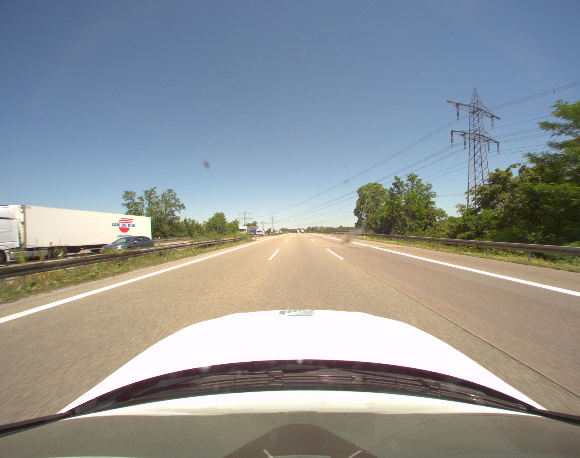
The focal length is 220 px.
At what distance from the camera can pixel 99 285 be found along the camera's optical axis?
21.2 ft

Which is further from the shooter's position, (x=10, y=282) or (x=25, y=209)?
(x=25, y=209)

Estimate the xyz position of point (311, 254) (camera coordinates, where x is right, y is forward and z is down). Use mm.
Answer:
(1093, 13528, 1645)

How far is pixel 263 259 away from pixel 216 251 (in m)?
7.21

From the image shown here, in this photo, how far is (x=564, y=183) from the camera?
12658 mm

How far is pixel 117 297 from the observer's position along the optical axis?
5113mm

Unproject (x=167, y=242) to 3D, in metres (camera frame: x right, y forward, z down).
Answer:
(-7.70, 13.21, 0.89)

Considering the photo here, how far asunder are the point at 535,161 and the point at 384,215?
22.4 meters

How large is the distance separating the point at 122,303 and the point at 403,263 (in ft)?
31.6

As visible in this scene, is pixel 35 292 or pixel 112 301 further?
pixel 35 292

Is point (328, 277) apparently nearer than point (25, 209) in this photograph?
Yes

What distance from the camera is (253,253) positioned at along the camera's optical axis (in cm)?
1457

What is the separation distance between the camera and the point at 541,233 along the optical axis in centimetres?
1191

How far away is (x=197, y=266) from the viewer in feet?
31.7

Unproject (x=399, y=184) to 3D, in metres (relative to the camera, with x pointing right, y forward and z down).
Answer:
(15.49, 31.98, -6.27)

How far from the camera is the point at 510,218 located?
1477cm

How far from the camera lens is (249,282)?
6.45 m

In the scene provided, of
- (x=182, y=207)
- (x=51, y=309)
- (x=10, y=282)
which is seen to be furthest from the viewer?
(x=182, y=207)

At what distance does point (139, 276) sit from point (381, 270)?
8642 millimetres

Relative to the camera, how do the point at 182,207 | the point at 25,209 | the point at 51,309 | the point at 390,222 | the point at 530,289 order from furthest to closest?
the point at 182,207
the point at 390,222
the point at 25,209
the point at 530,289
the point at 51,309

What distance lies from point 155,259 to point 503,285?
13.5m

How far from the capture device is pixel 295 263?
32.8ft

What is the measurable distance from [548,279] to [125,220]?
32.4 metres
